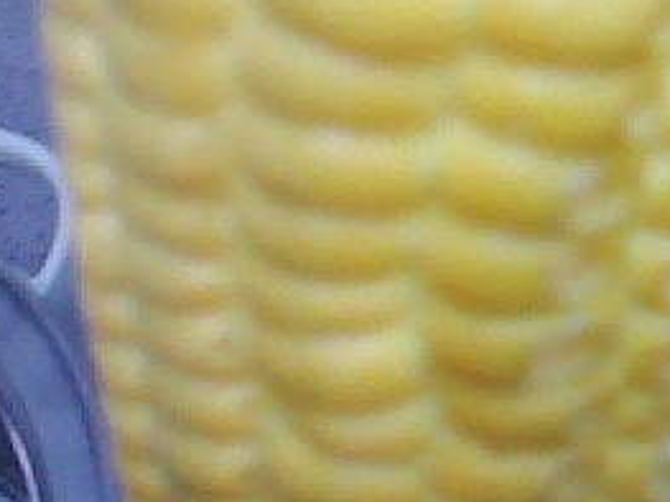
[INFO] pixel (289, 391) depth value: 7 centimeters.
[INFO] point-to-point distance pixel (368, 105)–pixel (289, 391): 2 centimeters.
[INFO] Distance (pixel (113, 207), pixel (393, 490)): 2 centimeters.
[INFO] distance from camera to pixel (419, 393): 7 centimeters.
[INFO] camera depth of pixel (393, 490): 7 centimeters.
